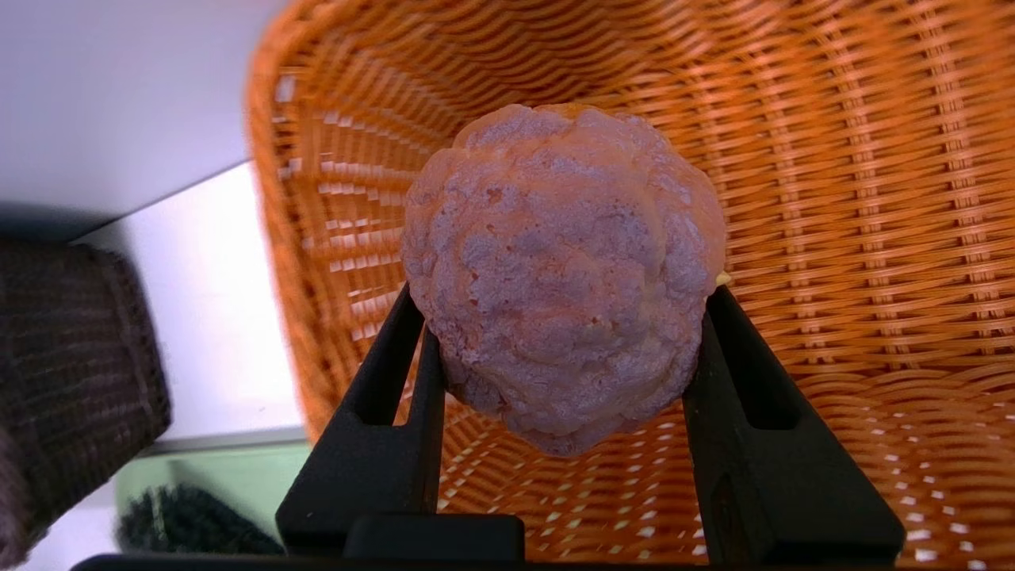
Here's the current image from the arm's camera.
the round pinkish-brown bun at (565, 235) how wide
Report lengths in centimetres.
roughly 6.3 cm

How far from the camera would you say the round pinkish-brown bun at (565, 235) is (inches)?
Approximately 3.5 in.

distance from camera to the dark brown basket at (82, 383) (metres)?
Maybe 0.303 m.

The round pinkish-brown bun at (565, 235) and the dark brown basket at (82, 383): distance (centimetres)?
~34.6 cm

